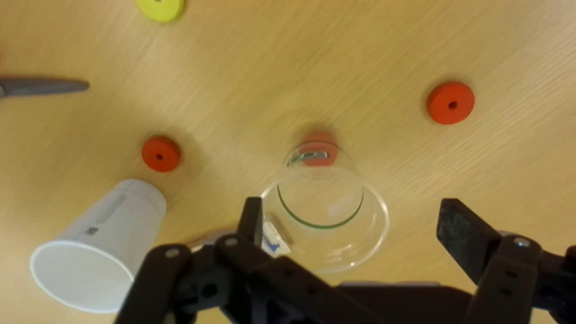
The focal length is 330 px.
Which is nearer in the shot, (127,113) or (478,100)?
(478,100)

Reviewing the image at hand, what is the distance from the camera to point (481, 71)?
0.275 metres

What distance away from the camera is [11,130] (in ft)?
1.095

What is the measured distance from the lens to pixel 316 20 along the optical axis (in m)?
0.262

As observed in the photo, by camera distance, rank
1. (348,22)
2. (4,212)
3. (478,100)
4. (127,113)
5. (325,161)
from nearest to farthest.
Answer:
(325,161)
(348,22)
(478,100)
(127,113)
(4,212)

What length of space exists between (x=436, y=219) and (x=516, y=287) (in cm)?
29.5

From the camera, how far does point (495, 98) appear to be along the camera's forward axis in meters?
0.287

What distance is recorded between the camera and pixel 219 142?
0.326 meters

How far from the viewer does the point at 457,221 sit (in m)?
0.142

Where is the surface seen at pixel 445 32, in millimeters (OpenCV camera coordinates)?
(123, -104, 261)

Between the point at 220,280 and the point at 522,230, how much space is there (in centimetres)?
37.4

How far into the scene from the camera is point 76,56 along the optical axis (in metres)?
0.290

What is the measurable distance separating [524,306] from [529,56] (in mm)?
262

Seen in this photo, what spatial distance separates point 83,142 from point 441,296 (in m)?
0.356

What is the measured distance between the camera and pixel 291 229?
0.381 meters

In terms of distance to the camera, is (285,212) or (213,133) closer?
(213,133)

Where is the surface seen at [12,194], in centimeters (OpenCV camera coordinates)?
(-31.8, 3.5, 37.9)

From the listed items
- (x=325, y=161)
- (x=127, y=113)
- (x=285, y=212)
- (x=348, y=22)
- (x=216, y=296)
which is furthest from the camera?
(x=285, y=212)

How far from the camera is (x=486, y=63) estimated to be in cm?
27.2

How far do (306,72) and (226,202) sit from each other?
0.557 ft

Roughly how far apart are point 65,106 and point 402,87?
315 millimetres

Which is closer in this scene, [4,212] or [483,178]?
[483,178]

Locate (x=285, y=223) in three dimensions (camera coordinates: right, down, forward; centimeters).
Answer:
(-0.5, 6.8, 37.7)
